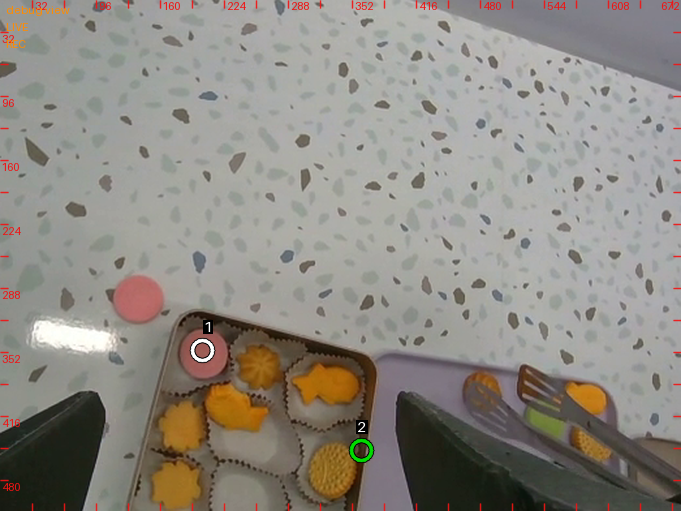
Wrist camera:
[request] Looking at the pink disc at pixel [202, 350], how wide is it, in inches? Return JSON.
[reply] {"value_in": 1.7}
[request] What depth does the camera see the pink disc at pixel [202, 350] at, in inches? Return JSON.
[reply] {"value_in": 17.7}
